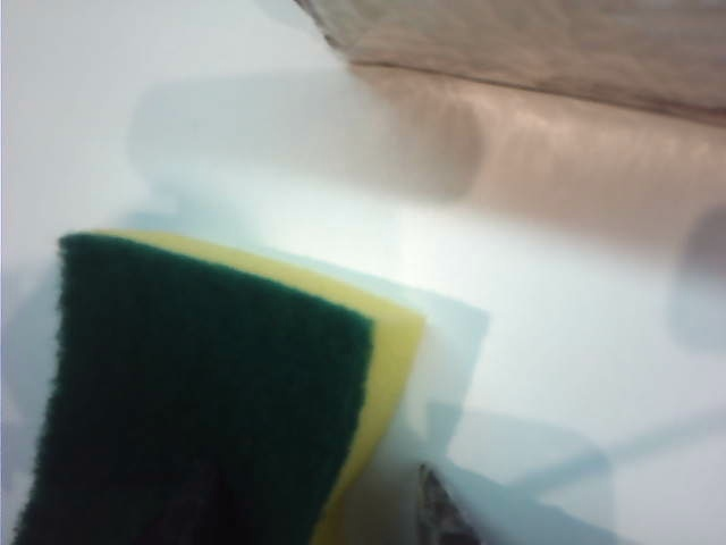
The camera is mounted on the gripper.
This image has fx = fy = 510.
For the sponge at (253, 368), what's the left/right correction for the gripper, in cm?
left: 1.0 centimeters
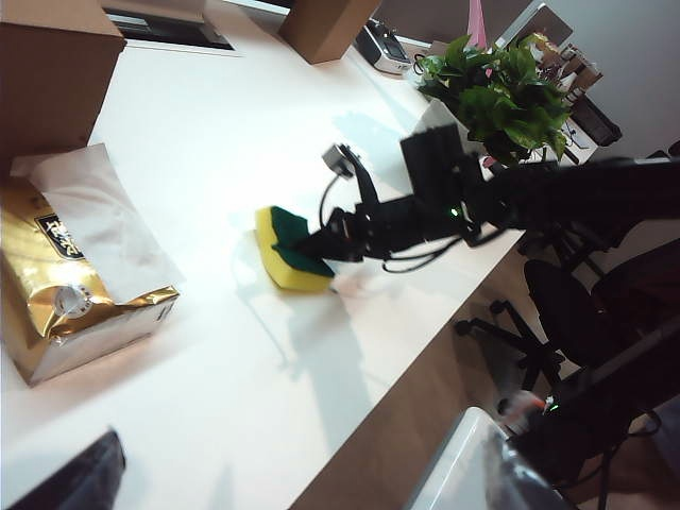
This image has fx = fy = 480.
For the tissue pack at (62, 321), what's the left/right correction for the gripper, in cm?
left: 17.1 centimeters
